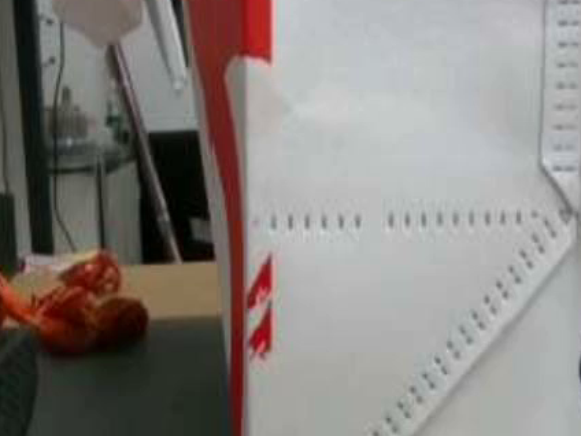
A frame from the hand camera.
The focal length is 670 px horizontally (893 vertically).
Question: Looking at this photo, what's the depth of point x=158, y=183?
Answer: The camera is 256.6 cm from point x=158, y=183.

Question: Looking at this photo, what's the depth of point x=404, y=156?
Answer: The camera is 19.8 cm from point x=404, y=156.

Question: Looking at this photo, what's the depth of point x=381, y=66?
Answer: The camera is 19.6 cm from point x=381, y=66.

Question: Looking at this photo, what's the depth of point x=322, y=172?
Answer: The camera is 19.5 cm from point x=322, y=172.

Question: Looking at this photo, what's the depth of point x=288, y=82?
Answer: The camera is 19.3 cm from point x=288, y=82.

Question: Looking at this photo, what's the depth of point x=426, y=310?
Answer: The camera is 20.0 cm from point x=426, y=310.

